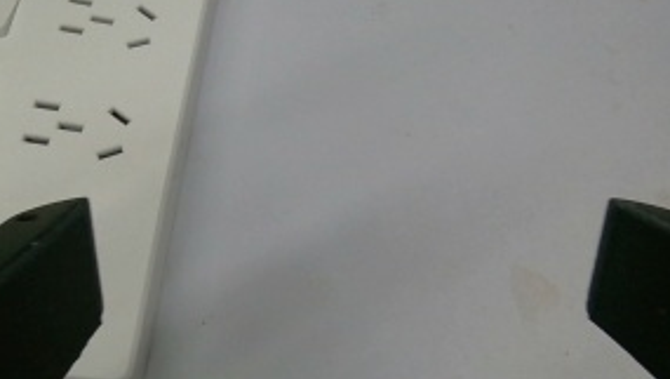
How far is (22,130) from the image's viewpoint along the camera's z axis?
157 millimetres

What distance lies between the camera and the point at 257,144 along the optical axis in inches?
7.87

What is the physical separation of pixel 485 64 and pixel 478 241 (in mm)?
88

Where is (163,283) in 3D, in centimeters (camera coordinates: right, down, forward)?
(-5.9, 3.2, 17.1)

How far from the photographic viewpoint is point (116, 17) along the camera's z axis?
18.1cm

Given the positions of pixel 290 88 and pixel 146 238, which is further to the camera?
pixel 290 88

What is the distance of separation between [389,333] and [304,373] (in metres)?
0.03

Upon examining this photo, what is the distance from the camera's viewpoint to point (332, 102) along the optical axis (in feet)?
0.71

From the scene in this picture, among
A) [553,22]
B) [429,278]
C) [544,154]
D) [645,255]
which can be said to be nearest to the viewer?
[645,255]

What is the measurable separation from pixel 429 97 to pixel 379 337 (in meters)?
0.11

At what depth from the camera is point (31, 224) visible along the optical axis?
0.08m

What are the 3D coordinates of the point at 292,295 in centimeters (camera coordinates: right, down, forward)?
(-1.5, 3.8, 18.0)

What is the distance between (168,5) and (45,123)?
6.2cm

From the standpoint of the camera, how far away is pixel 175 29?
0.605ft

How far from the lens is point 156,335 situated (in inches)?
6.46

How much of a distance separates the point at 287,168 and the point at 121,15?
82mm

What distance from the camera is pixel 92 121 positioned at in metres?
0.16

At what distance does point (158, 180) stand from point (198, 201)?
2.6cm

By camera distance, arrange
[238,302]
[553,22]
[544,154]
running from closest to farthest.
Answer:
1. [238,302]
2. [544,154]
3. [553,22]

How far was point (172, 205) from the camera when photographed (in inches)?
6.62

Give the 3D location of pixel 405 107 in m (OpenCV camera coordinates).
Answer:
(0.030, -0.035, 0.223)

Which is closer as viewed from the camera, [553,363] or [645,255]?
[645,255]

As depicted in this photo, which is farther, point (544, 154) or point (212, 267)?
point (544, 154)
